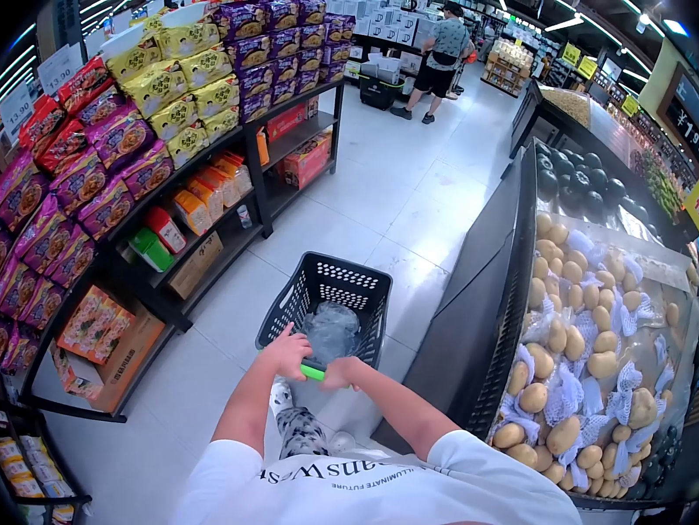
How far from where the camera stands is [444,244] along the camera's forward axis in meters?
1.862

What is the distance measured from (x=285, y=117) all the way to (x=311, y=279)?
1.006m

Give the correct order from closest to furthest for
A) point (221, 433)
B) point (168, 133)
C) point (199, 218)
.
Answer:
point (221, 433) → point (168, 133) → point (199, 218)

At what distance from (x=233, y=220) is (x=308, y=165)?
1.979 feet

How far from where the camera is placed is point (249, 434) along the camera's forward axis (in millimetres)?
278

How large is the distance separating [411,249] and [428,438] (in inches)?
60.65

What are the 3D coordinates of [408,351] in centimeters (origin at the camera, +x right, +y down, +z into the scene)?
(32.0, 48.0, 138.5)

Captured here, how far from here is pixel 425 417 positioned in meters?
0.334

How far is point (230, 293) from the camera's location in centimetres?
149.8

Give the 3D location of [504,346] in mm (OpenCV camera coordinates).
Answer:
(381, 199, 556)

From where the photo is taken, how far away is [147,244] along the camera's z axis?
35.37 inches

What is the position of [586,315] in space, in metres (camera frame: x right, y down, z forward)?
(0.632, 0.130, 0.498)

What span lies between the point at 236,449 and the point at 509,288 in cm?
77.1

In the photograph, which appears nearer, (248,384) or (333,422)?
(248,384)

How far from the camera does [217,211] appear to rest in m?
1.158

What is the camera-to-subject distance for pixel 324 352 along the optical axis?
119.2 centimetres

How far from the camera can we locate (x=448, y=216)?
78.64 inches

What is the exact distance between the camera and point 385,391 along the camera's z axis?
39.6cm

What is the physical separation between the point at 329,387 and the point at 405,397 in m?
0.198

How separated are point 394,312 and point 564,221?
1092 mm

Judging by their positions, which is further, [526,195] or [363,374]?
[526,195]

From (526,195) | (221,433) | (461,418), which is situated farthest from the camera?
(526,195)

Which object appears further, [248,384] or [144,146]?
[144,146]
